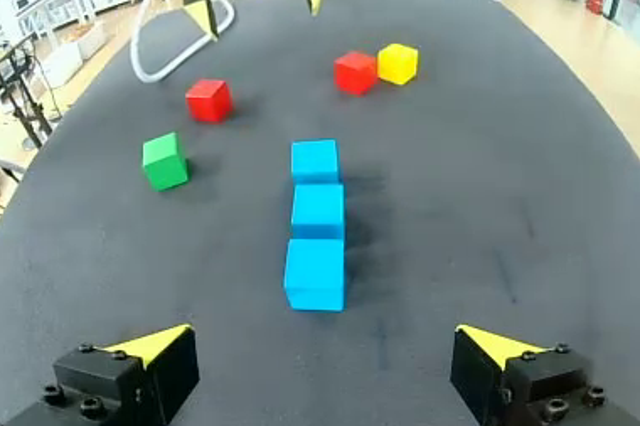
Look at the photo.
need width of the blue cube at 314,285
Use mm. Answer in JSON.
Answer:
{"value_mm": 30}
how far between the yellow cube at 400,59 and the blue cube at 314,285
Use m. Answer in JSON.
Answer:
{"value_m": 0.249}
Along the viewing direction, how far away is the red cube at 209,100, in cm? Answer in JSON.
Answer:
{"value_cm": 29.7}
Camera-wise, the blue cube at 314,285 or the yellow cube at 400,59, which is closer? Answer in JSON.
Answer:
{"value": "blue cube"}
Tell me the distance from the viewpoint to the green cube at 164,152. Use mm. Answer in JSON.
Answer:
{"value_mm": 249}
